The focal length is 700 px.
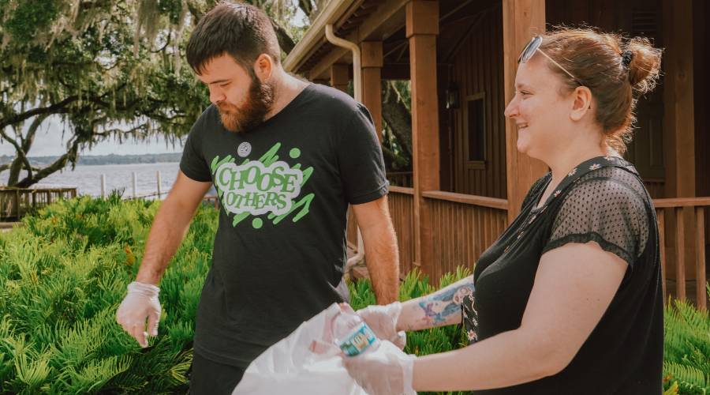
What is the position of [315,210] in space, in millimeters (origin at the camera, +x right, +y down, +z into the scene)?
(-125, 42, 2236)

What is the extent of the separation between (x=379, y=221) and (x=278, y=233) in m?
0.38

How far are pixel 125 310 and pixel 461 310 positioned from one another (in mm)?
1247

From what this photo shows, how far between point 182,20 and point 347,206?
13.2 meters

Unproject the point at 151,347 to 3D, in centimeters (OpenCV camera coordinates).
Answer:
(-92, 67, 315)

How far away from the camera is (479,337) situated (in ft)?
5.42

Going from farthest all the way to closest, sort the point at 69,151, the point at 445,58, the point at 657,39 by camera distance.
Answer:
the point at 69,151 → the point at 445,58 → the point at 657,39

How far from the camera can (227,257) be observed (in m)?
2.25

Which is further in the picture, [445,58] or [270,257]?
[445,58]

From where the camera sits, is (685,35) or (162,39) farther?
(162,39)

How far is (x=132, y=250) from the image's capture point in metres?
5.18

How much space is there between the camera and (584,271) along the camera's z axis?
4.16 feet

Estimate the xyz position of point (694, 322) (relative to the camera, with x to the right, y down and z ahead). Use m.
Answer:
(1.52, 0.56, 3.12)

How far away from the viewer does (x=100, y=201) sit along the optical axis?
9336 millimetres

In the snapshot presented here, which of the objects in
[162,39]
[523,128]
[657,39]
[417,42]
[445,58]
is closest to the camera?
[523,128]

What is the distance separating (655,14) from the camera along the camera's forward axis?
7953 millimetres

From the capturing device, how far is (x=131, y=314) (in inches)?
98.3

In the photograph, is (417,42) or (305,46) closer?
(417,42)

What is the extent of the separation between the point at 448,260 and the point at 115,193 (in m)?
5.48

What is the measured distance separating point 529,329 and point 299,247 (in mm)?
1042

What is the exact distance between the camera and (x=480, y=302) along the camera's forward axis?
1568 mm

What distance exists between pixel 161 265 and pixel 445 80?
1089 centimetres

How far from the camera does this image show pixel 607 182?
1.36 m
